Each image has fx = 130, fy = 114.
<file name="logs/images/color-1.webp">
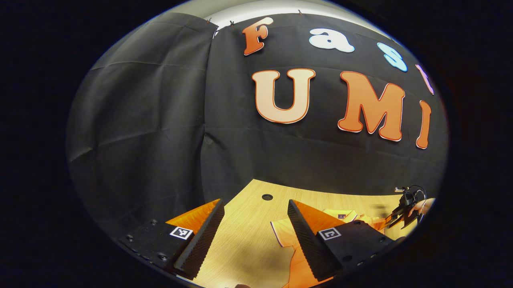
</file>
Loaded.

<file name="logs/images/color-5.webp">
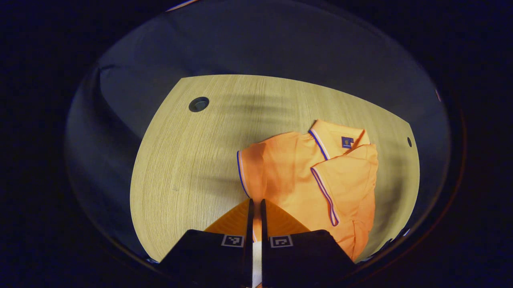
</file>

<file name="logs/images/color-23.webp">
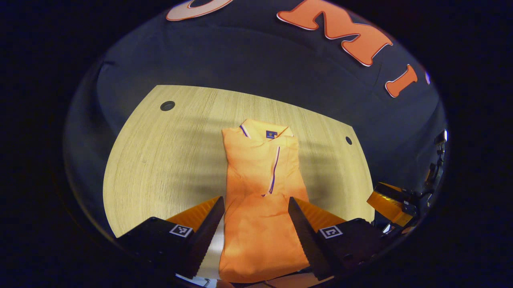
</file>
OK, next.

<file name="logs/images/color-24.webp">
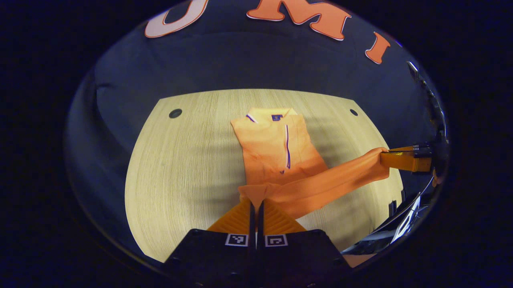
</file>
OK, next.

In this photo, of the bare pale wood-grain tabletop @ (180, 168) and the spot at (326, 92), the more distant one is the spot at (326, 92).
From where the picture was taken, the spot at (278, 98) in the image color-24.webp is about 52.5 cm away.
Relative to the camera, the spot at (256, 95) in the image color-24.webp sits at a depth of 52.6 cm.
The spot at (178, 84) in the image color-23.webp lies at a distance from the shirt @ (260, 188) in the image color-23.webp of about 55.8 cm.
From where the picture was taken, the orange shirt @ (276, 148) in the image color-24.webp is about 35.8 cm away.
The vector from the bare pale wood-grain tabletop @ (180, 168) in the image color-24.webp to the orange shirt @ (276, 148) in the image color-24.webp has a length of 28.1 cm.
